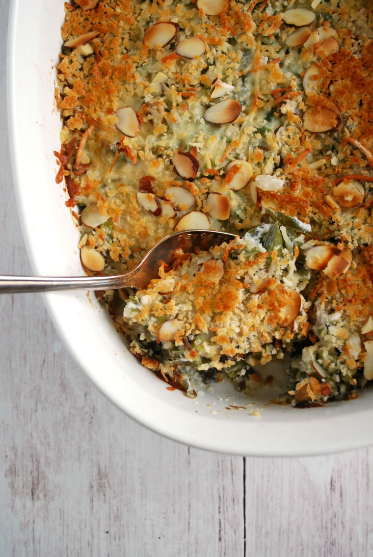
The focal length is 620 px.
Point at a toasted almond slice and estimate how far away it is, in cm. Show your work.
Location: (320, 119)
Endpoints: (303, 119), (340, 120)
Span in the image = √((340 - 303)² + (120 - 119)²) = 37 px
Physical span ≈ 2.0 cm
Distance from the camera = focal length · physical span / span in the image = 620 · 2.0 / 37 = 33.5 cm
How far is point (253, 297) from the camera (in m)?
0.312
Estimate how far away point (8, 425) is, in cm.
37.3
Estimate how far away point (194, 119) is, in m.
0.328
